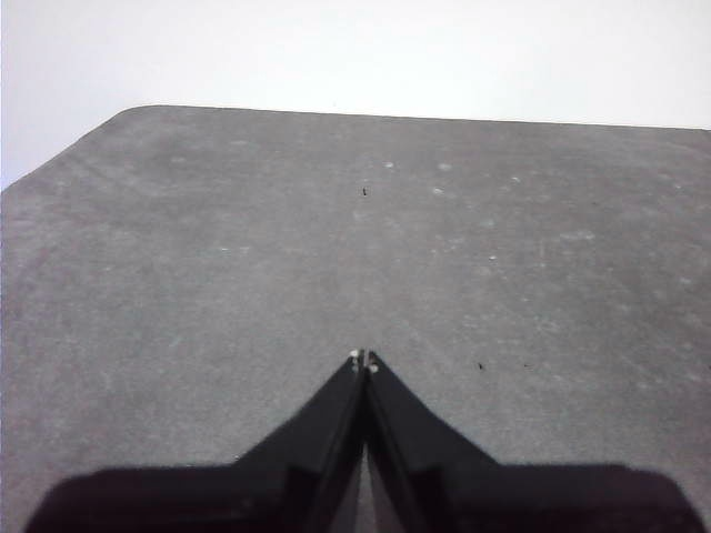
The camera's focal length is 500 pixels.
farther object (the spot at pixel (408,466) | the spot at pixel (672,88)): The spot at pixel (672,88)
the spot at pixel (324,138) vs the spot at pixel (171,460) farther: The spot at pixel (324,138)
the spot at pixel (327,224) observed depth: 45.0 cm
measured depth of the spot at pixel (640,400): 29.0 cm
